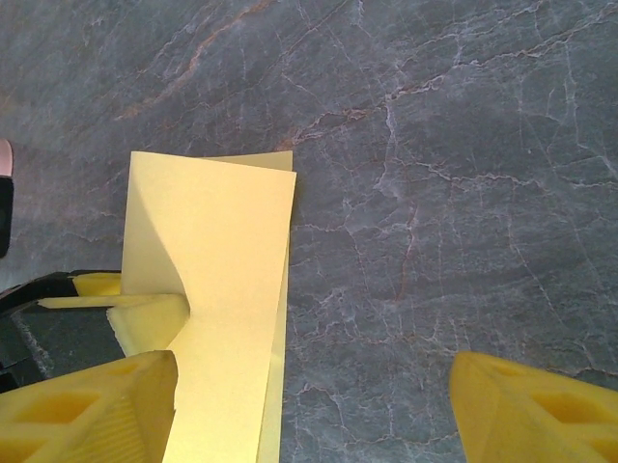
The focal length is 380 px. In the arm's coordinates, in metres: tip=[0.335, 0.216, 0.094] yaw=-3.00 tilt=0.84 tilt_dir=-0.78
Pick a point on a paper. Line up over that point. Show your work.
Paper: pixel (207, 231)
Spot straight below the gripper: (418, 340)
Gap right in the image ~ -0.101 m
Gap up in the image ~ 0.053 m
Image right, in the arm's axes = (cos(yaw), sin(yaw)) = (cos(-3.00), sin(-3.00)) = (-0.990, -0.141)
Image up, in the arm's axes = (-sin(yaw), cos(yaw)) = (0.141, -0.990)
Move = gap right * image right + gap up * image up = -0.101 * (-0.990, -0.141) + 0.053 * (0.141, -0.990) = (0.107, -0.038) m
New position = tip + move = (0.335, 0.216) + (0.107, -0.038) = (0.442, 0.178) m
Distance to move = sqrt(0.107**2 + (-0.038)**2) = 0.114 m
Lined up before moving (within 0.02 m)? 0.114 >= 0.02, so no
